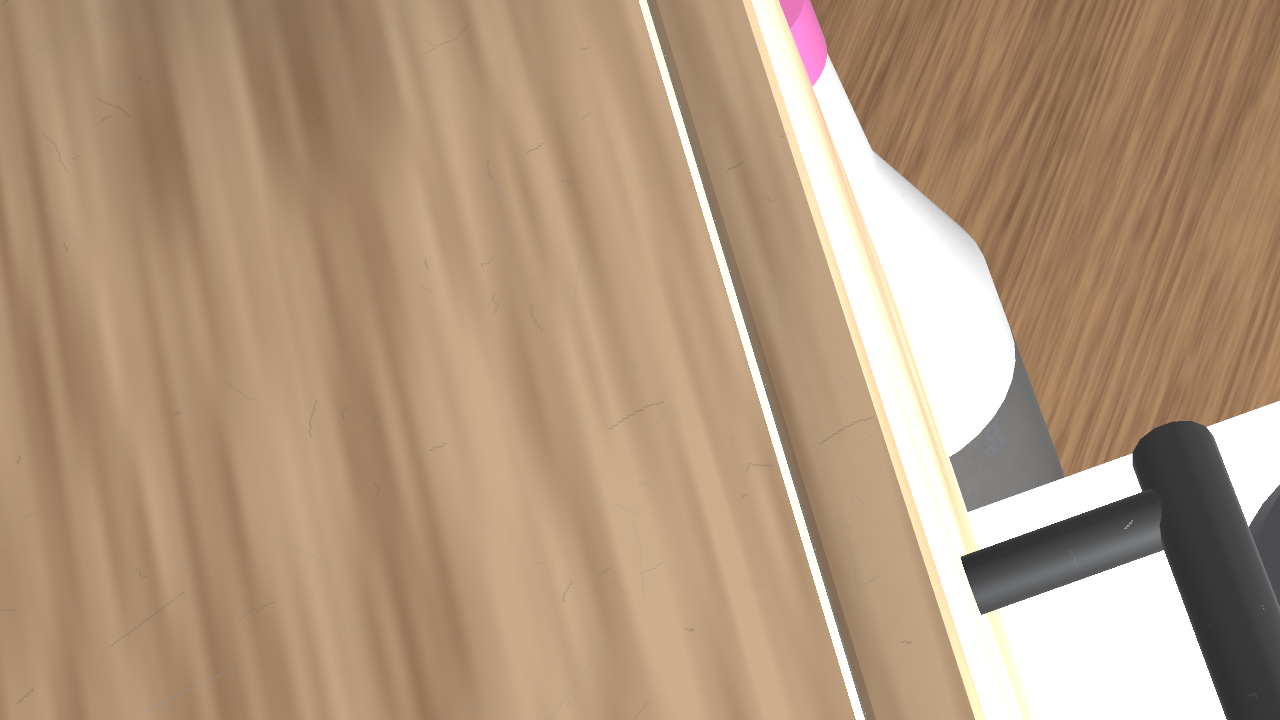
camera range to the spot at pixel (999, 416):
43in
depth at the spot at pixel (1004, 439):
44in
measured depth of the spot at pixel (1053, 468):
45in
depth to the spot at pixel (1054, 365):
50in
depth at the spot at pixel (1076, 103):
52in
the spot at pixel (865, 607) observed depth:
22in
